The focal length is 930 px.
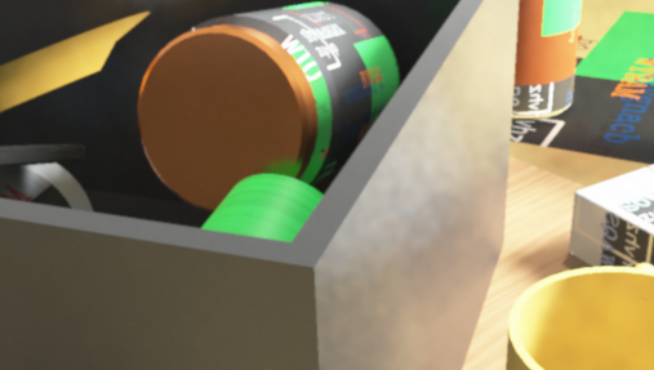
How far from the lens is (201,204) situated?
15.11 inches

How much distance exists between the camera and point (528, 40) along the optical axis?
2.128ft

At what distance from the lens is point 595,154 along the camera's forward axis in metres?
0.628

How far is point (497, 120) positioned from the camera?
0.444 meters

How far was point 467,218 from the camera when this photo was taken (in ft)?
1.294

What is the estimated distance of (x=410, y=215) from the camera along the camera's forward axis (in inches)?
11.32

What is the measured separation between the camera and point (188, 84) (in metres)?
0.373

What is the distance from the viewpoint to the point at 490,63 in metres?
0.404
